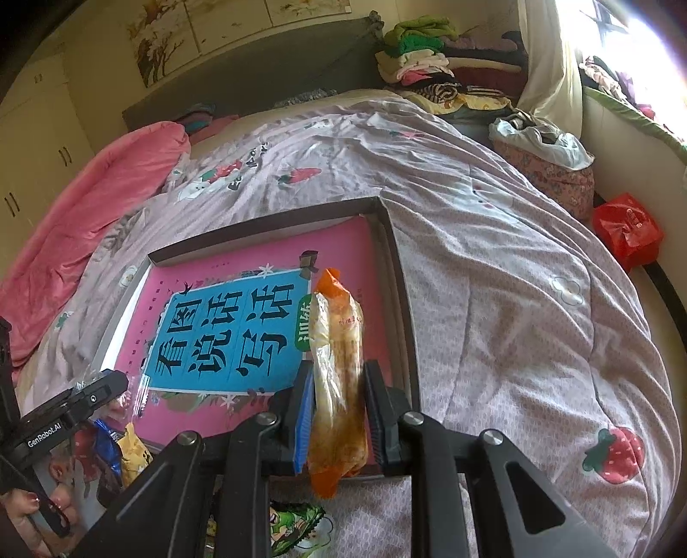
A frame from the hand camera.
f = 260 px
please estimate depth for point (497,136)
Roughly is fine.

roughly 918 millimeters

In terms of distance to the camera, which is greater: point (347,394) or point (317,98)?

point (317,98)

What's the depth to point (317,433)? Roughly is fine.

roughly 98 millimeters

